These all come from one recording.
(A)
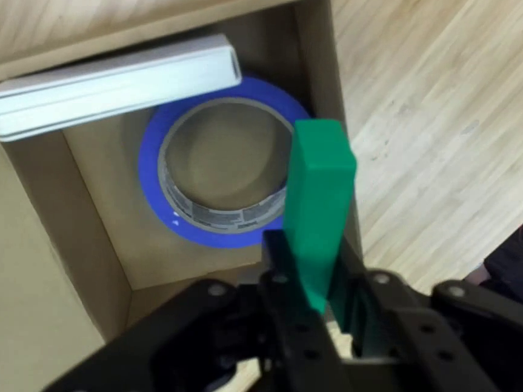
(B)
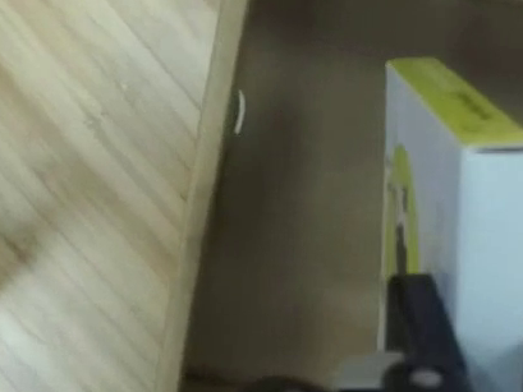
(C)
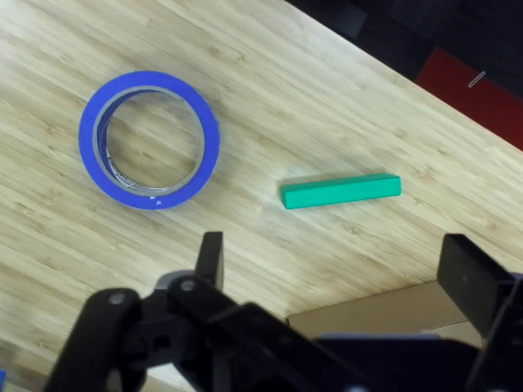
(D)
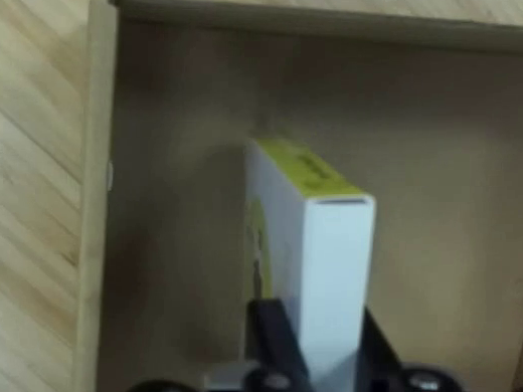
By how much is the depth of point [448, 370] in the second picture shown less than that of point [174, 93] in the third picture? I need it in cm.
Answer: 15.8 centimetres
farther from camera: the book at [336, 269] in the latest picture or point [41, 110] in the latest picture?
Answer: point [41, 110] in the latest picture
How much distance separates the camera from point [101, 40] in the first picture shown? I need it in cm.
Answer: approx. 17.0 centimetres
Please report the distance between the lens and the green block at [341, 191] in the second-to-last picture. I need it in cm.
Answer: approx. 30.6 centimetres
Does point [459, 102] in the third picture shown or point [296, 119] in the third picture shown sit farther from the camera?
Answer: point [459, 102] in the third picture shown
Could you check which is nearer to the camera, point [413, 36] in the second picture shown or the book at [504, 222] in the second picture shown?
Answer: the book at [504, 222] in the second picture shown
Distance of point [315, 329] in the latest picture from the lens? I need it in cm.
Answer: approx. 14.2 centimetres
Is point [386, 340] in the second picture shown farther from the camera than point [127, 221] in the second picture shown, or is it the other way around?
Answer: point [127, 221] in the second picture shown
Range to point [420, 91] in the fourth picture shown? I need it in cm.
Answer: approx. 26.6 centimetres
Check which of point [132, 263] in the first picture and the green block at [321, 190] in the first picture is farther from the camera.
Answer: point [132, 263] in the first picture
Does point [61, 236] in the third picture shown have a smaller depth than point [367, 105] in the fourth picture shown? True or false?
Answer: false
